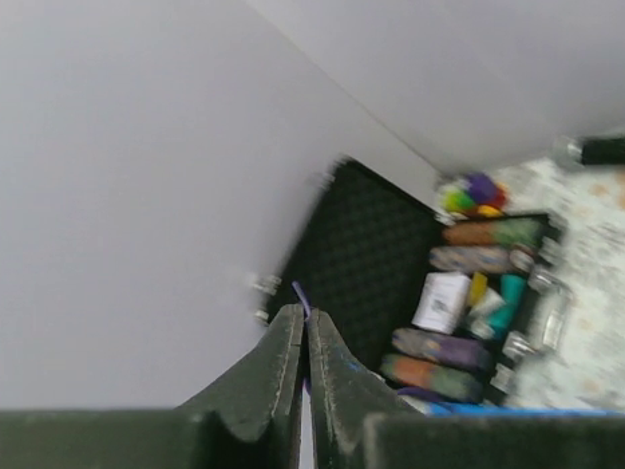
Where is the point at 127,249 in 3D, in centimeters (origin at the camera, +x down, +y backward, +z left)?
(2.0, -68.7, 24.2)

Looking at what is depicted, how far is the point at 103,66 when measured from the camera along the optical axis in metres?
0.698

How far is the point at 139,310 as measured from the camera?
0.685m

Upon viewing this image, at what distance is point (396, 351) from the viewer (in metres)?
0.811

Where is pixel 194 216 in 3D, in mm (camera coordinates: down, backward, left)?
(-25, -748, 167)

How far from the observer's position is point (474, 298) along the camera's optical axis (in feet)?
2.455

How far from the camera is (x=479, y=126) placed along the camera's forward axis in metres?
0.884

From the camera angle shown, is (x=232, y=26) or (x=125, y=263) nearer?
(x=125, y=263)

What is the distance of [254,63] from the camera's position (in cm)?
82.7

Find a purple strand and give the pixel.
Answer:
(300, 296)

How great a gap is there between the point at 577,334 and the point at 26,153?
2.287 ft

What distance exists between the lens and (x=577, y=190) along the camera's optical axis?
73.9 centimetres

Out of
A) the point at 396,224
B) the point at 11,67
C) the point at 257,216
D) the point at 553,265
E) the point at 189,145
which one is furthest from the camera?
the point at 396,224

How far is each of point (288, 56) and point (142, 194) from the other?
1.115ft

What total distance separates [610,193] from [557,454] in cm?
76.5

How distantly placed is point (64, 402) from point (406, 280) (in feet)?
1.726

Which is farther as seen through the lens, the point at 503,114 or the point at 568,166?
the point at 503,114

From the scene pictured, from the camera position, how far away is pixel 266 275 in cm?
79.9
